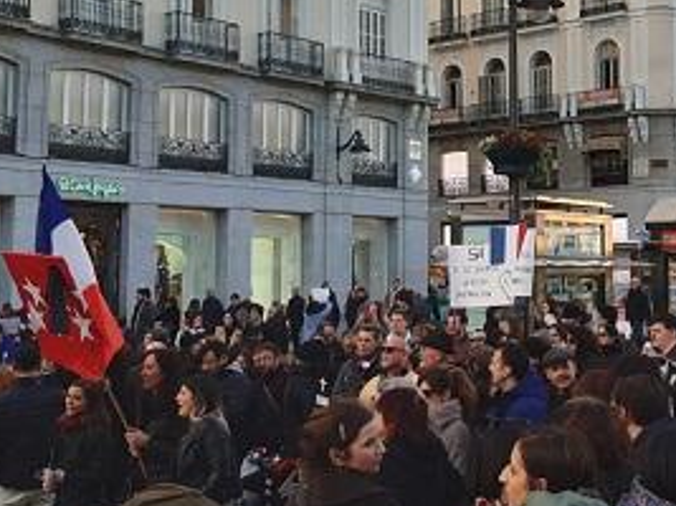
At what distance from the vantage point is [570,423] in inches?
212

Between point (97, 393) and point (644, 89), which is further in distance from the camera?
point (644, 89)

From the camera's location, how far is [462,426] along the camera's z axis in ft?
24.4

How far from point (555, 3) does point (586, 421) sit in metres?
9.30

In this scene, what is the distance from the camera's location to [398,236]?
35493mm

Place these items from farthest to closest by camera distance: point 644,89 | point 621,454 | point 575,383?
point 644,89 → point 575,383 → point 621,454

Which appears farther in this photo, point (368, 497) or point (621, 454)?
point (621, 454)

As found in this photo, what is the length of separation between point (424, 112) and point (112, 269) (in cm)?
1076

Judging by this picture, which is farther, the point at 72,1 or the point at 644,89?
the point at 644,89

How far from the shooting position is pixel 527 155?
14230 millimetres

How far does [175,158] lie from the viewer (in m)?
30.8

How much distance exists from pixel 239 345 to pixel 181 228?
1829 centimetres

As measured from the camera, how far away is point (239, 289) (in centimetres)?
3179

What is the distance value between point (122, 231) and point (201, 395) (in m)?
20.9

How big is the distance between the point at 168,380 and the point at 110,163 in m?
19.7

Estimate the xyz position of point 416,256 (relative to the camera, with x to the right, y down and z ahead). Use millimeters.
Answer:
(2123, 98, 35637)

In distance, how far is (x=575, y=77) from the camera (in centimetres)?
4682

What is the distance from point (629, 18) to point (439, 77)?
8.35 meters

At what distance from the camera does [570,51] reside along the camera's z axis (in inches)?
1849

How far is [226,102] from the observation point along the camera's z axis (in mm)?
31945

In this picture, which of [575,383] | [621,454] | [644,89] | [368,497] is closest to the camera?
[368,497]

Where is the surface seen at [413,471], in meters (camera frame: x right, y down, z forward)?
(0.35, 0.99, 6.07)

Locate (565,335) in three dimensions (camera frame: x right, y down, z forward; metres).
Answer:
(2.17, 0.79, 12.50)
